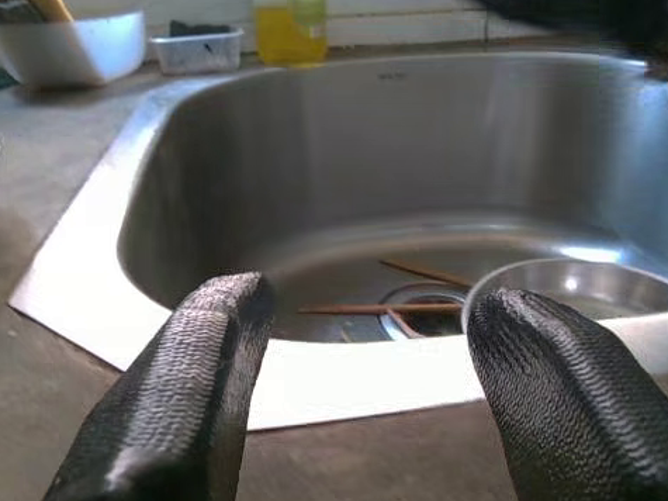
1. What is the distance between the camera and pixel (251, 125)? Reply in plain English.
Pixel (251, 125) sits about 52.1 cm away.
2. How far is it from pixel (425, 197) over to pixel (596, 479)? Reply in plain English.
Around 57.0 cm.
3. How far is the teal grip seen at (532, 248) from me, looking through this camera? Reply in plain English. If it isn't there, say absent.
absent
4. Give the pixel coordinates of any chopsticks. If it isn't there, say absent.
(394, 310)
